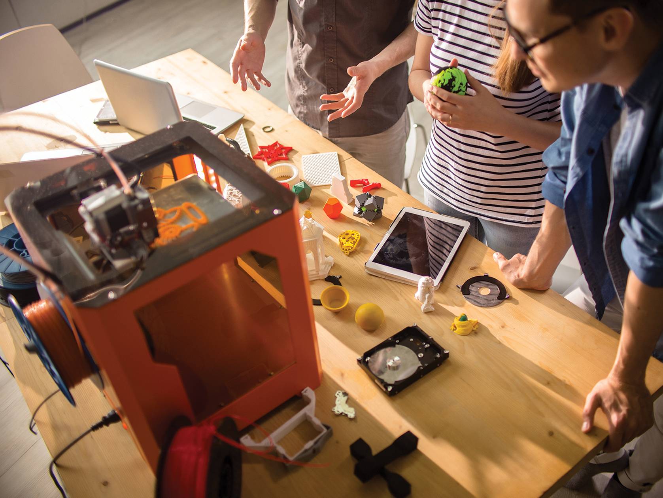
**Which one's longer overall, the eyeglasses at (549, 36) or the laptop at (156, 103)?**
The laptop.

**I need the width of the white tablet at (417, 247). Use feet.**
0.6 feet.

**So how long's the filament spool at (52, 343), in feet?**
0.6 feet.

